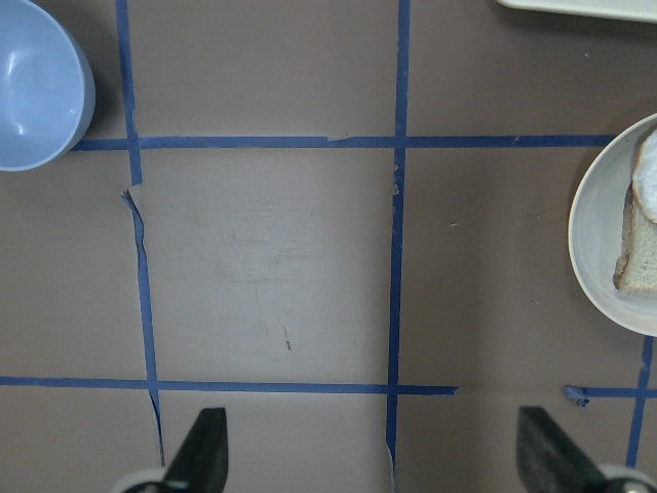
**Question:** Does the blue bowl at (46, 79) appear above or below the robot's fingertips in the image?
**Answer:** Above

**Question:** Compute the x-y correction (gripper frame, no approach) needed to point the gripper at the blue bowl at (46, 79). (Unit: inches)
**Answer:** 10.3 in left, then 6.9 in up

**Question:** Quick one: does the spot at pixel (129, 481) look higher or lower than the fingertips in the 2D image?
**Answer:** Lower

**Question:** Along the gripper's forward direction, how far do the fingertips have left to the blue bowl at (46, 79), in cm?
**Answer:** 27.3 cm

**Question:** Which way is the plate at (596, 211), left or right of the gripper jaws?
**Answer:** Right

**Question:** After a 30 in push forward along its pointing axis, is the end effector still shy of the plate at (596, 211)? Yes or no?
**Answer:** No

